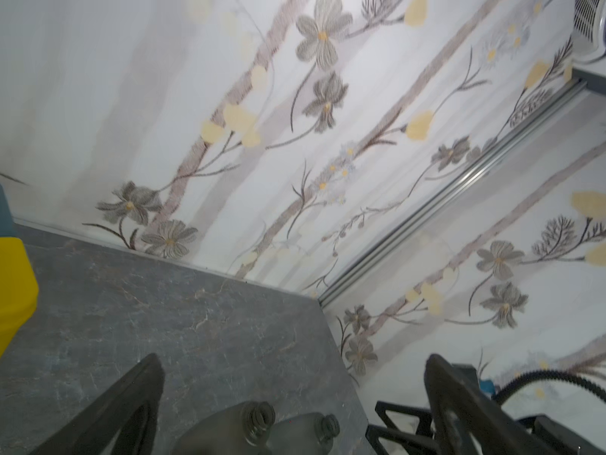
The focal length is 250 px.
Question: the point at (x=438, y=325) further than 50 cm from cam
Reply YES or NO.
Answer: YES

